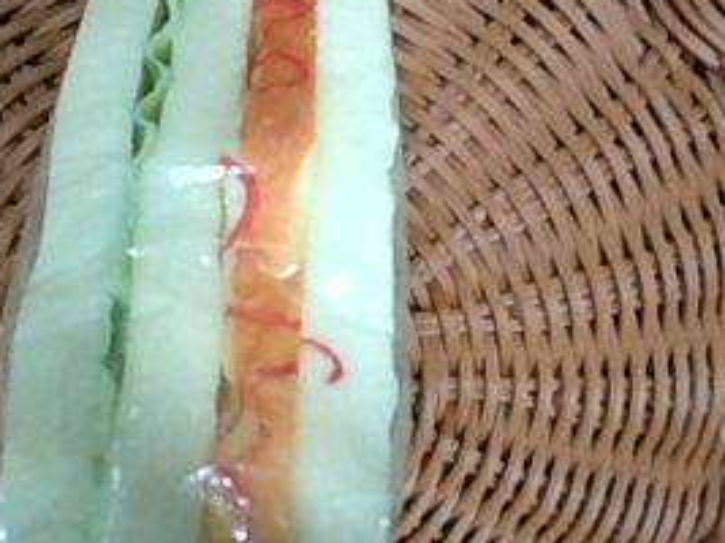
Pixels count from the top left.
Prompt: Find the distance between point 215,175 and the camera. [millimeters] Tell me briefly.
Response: Along the camera's viewing axis, point 215,175 is 138 millimetres out.

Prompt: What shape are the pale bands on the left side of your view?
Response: Long, narrow strips

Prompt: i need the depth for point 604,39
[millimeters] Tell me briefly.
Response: The camera sees point 604,39 at a depth of 203 millimetres.

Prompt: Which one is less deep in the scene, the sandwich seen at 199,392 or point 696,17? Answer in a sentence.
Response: Measured from the camera, the closer of the sandwich seen at 199,392 and point 696,17 is the sandwich seen at 199,392.

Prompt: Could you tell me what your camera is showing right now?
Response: A plastic-wrapped white-bread sandwich with green and orange fillings and thin red strands lies on a brown woven wicker surface.

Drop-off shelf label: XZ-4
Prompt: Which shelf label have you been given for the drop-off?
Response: The drop-off shelf label is XZ-4.

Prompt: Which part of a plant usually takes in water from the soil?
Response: The roots usually take in water from the soil.

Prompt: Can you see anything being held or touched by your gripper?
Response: No, nothing visible

